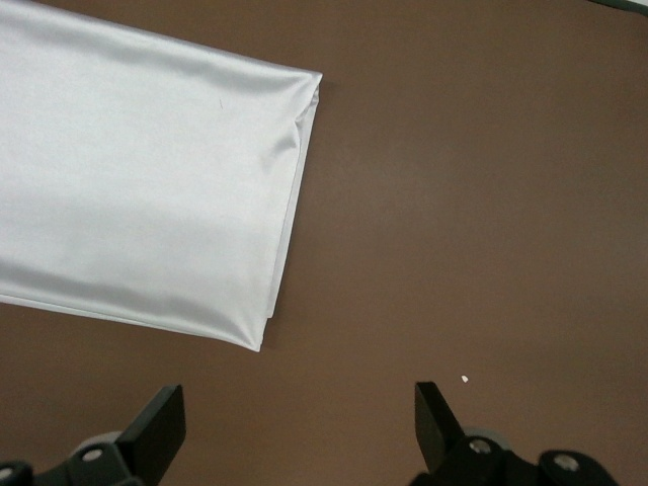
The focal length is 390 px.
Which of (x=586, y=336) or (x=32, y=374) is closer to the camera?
(x=32, y=374)

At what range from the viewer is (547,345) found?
0.547 meters

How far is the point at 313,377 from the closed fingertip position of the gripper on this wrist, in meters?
0.378

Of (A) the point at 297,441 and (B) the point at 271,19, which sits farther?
(A) the point at 297,441

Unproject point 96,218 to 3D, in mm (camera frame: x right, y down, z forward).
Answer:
(-280, -32, 475)

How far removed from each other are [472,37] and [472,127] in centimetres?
11.2

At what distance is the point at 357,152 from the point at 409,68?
125 mm

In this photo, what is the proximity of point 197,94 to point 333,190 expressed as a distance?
20.2cm

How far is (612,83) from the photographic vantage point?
518 mm

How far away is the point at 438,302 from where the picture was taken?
1.731ft

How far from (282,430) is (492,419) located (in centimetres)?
29.5

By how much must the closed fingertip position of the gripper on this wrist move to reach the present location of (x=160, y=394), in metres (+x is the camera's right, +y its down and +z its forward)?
(-0.048, -0.006, -0.025)

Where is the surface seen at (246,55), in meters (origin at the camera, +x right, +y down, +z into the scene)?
(-0.097, -0.231, 0.476)

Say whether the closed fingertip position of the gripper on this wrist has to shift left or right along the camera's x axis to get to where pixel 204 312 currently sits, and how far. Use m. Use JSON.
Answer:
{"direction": "left", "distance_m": 0.143}

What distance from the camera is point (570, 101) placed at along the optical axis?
516 millimetres

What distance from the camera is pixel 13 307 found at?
48.2cm

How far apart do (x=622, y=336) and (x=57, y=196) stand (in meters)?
0.778

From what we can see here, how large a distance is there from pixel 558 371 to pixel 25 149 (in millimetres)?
753

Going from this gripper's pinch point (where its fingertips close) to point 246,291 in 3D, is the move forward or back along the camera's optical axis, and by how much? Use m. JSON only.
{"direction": "forward", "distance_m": 0.331}

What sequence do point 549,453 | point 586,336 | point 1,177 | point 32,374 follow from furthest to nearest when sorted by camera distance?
1. point 586,336
2. point 32,374
3. point 1,177
4. point 549,453

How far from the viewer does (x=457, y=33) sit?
495 mm

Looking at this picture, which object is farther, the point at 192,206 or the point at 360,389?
the point at 360,389

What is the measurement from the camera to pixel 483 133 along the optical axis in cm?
51.0

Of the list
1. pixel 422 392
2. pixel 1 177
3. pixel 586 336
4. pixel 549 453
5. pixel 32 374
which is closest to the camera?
pixel 549 453

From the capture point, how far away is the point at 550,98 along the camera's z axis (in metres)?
0.514

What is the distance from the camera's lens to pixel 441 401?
130 millimetres

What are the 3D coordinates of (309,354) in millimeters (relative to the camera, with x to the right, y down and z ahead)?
(-22, 146, 519)
